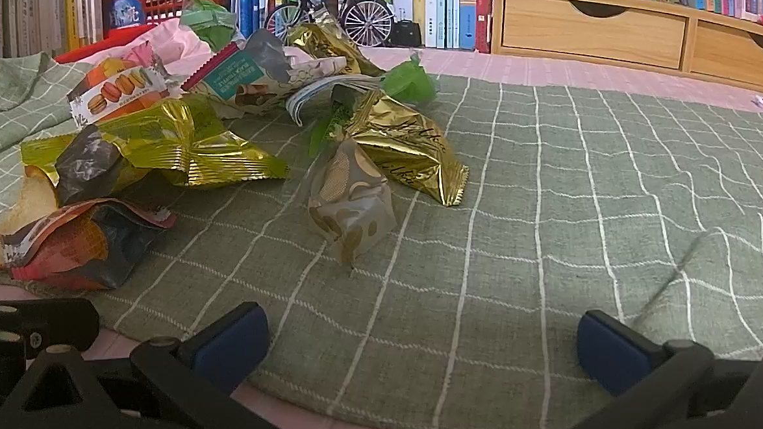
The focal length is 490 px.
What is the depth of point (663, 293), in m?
0.166
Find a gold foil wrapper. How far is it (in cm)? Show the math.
Pixel: (399, 137)
Opposite edges: (353, 116), (467, 179)
Span in pixels = sqrt((467 - 353)^2 + (179 - 116)^2) = 130 px
Real span: about 6.5 cm
Depth = focal length * real span / span in pixels = 490 * 6.5 / 130 = 24.5 cm
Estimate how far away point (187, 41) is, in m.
0.571
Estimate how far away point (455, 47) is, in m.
0.618
